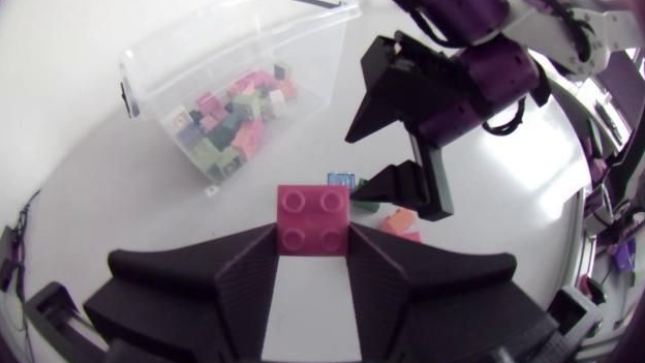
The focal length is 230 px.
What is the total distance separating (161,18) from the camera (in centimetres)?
33.2

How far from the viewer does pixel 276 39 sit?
18.2cm

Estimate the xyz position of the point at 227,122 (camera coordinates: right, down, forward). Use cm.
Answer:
(-10.1, -6.2, 23.1)

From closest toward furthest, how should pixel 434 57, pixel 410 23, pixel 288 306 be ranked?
1. pixel 434 57
2. pixel 288 306
3. pixel 410 23

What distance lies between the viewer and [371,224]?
27.4 cm

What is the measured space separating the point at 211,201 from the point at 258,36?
0.211 meters

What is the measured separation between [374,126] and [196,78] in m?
0.186

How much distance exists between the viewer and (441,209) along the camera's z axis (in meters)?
0.167

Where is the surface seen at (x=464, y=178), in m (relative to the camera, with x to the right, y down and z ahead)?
(0.214, -0.001, 0.307)

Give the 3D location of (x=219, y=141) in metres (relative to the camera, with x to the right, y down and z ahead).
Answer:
(-0.115, -0.044, 0.242)

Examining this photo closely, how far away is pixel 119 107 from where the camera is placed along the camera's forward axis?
39.2 cm

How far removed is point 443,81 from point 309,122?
0.239 meters

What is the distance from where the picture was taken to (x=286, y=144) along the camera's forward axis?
33.4cm

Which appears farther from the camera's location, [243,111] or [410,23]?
[410,23]

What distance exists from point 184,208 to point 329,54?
0.283 metres

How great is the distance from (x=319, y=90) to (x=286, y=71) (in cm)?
9.8

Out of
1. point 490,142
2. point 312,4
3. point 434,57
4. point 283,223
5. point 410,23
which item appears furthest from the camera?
point 410,23

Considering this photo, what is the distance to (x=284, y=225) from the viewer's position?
3.88 inches

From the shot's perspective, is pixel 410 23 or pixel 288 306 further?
pixel 410 23

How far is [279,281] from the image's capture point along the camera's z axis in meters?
0.238

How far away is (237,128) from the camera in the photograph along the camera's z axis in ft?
0.822

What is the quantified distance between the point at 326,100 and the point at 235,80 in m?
0.201

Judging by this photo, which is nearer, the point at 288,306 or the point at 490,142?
the point at 288,306
